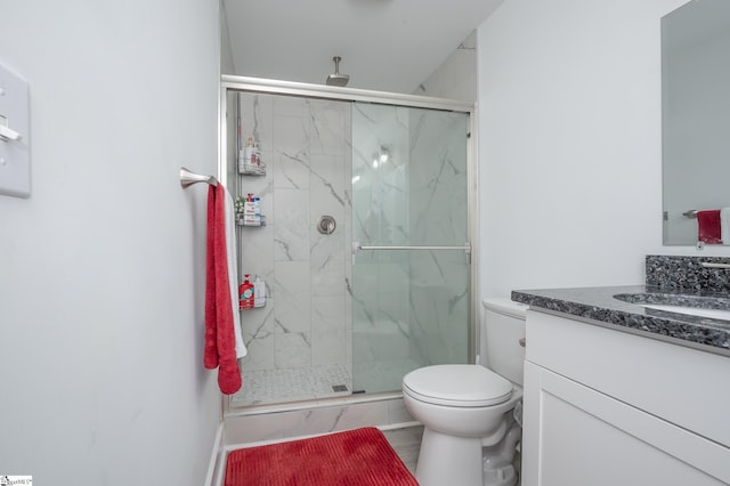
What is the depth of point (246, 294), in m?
2.49
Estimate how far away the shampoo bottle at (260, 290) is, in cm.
263.1
